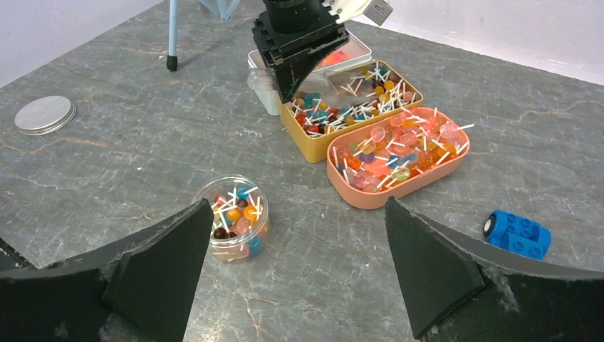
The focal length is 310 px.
How much more remote from the camera is the tin at (306, 146) than the oval tray at (377, 196)? Say it as you would aloud.
=> Six centimetres
How much distance separates the camera from the jar at (236, 255)? Say it as you would aloud.
=> Thirty-three centimetres
camera to the surface at (190, 244) distance pls
Say it as you would aloud.
=> Twelve centimetres
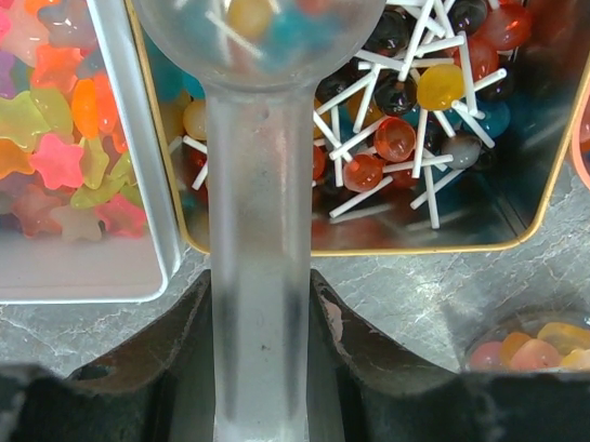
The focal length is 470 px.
How much more remote from the camera is the box at (17, 272) than the surface at (130, 62)? Say it as you would aloud.
=> Five centimetres
How much distance separates the camera from the scoop at (260, 230)? Say it as you would aloud.
=> Eleven centimetres
camera to the surface at (476, 394) distance pls
Say it as you would aloud.
=> Three centimetres
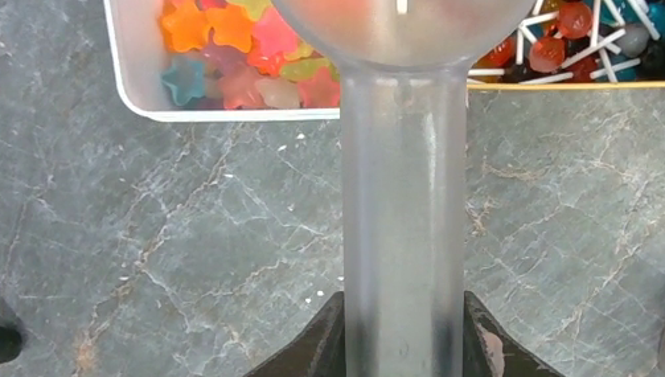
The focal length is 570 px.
How much more remote from the camera is the surface at (230, 310) than the translucent scoop at (403, 180)? Say it as you would aloud.
=> Nineteen centimetres
How much distance separates the camera from the surface at (495, 355)? Say it as you would aloud.
=> Nine centimetres
camera to the surface at (9, 375) distance pls
Say it as you would aloud.
=> Thirty-three centimetres
